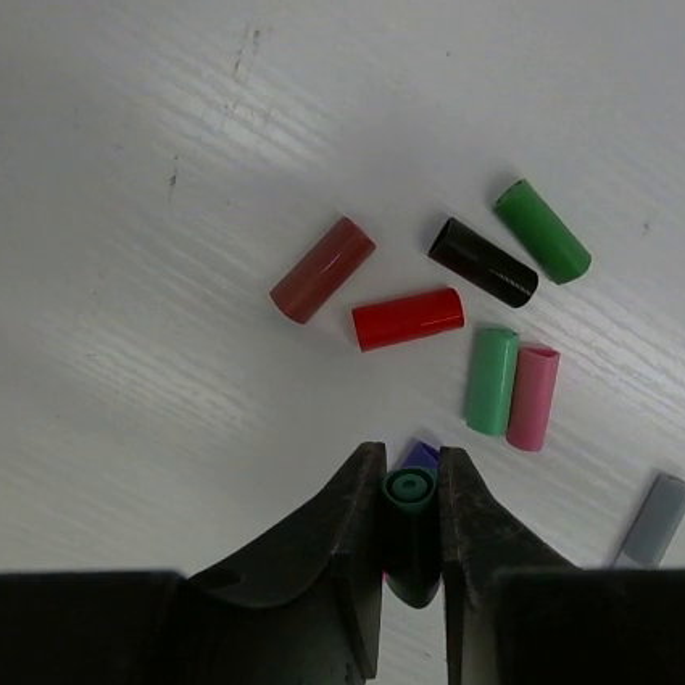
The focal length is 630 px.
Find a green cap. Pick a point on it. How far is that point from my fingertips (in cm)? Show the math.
Where the fingertips would meet: at (413, 456), depth ≈ 14.9 cm
Green cap: at (532, 221), depth ≈ 17.2 cm
Forward = object depth - fingertip depth = 17.2 - 14.9 = 2.3 cm
Right of the fingertips ≈ 3.2 cm
Down from the fingertips ≈ -6.2 cm
Straight-line distance = √(forward² + right² + down²) = √(2.3² + 3.2² + (-6.2)²) = 7.3 cm
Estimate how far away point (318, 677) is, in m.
0.063
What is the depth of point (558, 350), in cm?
19.2
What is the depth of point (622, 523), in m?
0.212
